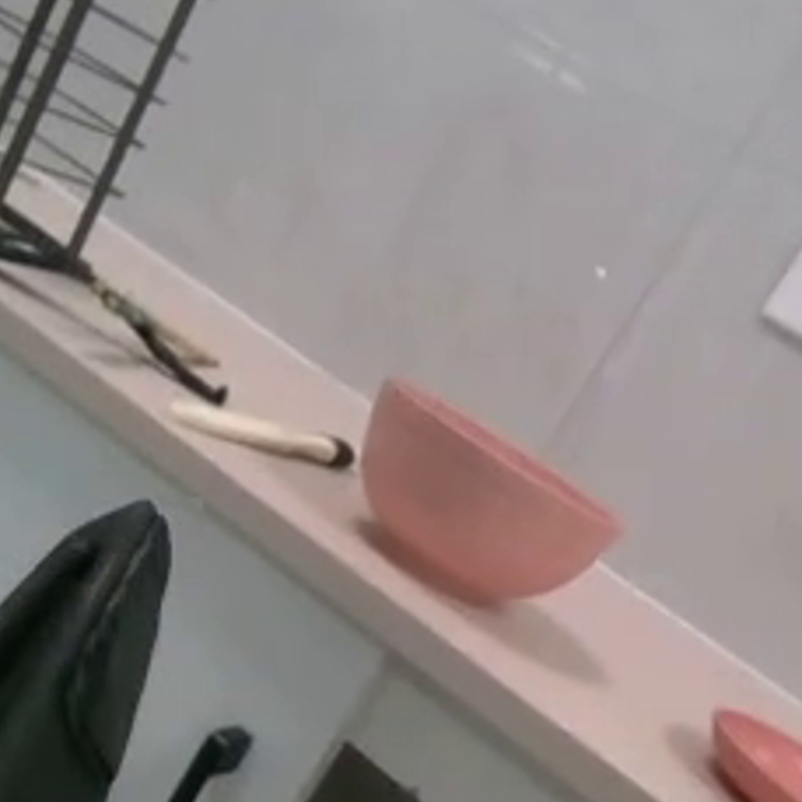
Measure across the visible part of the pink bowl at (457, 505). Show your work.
Actual size ≈ 11.9 cm
Opposite edges: (365, 448), (570, 576)
Size in the image = √((570 - 365)² + (576 - 448)²) = 242 px
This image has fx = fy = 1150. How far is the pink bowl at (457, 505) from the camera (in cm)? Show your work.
Depth = focal length · actual size / size in the image = 1150 · 11.9 / 242 = 56.5 cm
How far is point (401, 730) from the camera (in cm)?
48.4
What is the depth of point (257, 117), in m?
1.236
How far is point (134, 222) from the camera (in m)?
1.278
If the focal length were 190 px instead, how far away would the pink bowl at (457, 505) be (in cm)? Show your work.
Depth = focal length · actual size / size in the image = 190 · 11.9 / 242 = 9.3 cm
